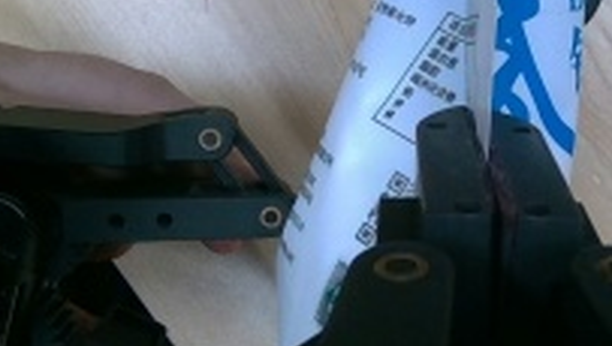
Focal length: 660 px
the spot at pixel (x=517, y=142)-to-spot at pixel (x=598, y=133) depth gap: 14.3 cm
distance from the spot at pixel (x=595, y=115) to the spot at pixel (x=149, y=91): 16.0 cm
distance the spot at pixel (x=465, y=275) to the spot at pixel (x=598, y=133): 18.5 cm
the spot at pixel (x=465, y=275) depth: 7.9 cm
